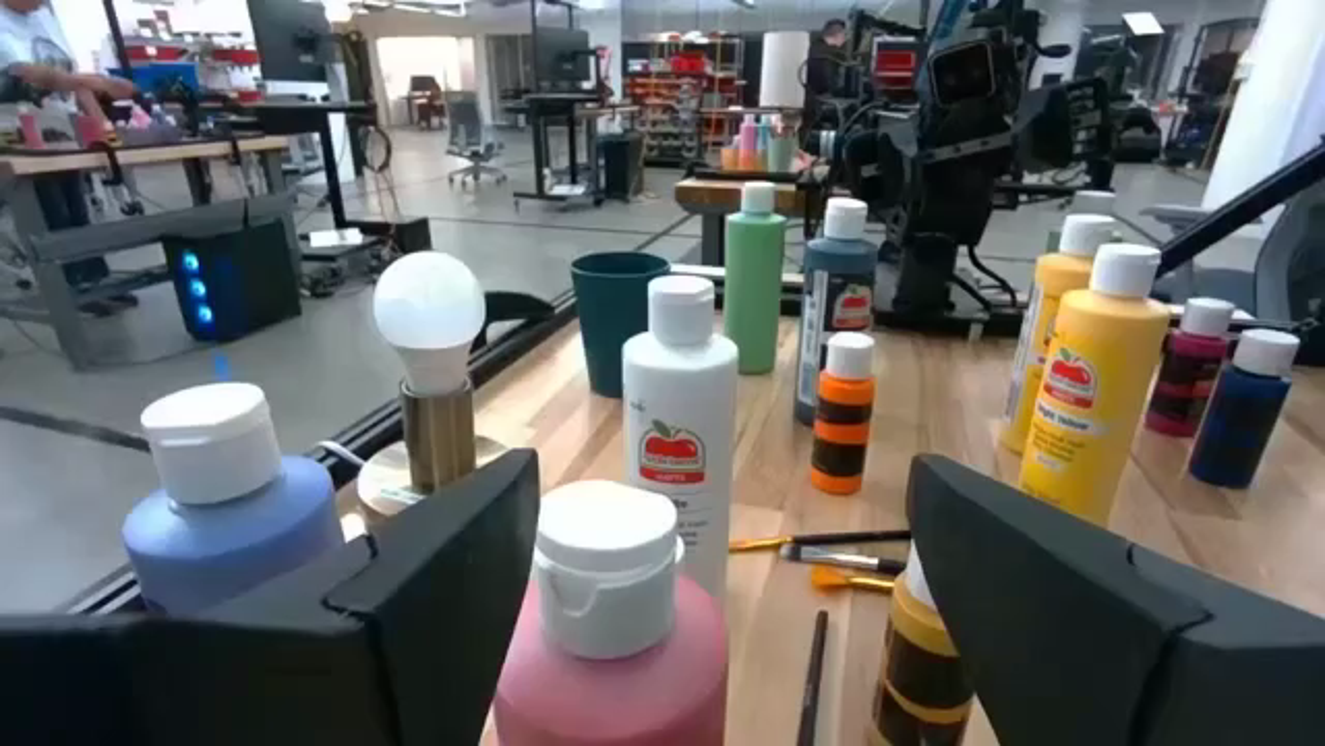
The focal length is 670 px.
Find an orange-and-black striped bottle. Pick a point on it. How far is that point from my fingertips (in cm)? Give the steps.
Where the fingertips would meet: pixel (729, 496), depth ≈ 11.0 cm
Orange-and-black striped bottle: pixel (843, 411), depth ≈ 36.4 cm
Forward = object depth - fingertip depth = 36.4 - 11.0 = 25.4 cm
Right of the fingertips ≈ 8.6 cm
Down from the fingertips ≈ -0.1 cm
Total distance = √(forward² + right² + down²) = √(25.4² + 8.6² + (-0.1)²) = 26.8 cm
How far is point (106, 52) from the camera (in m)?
3.095
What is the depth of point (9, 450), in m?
1.991
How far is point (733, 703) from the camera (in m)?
0.255
